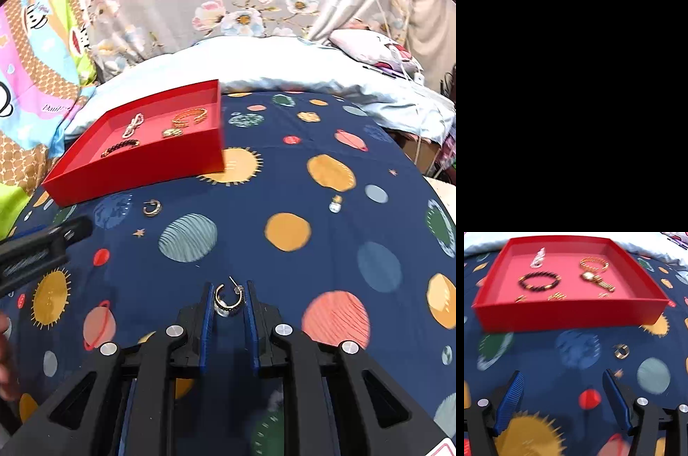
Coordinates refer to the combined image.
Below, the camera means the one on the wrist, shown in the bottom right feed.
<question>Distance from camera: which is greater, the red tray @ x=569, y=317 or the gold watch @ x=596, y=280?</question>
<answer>gold watch</answer>
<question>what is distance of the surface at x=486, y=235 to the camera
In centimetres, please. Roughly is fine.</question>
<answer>29</answer>
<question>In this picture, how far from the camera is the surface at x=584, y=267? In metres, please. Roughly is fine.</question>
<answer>0.28</answer>
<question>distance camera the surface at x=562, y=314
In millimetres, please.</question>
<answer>161</answer>
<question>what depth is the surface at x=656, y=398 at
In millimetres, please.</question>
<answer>152</answer>
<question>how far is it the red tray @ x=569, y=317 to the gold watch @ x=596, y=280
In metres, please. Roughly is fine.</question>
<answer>0.12</answer>
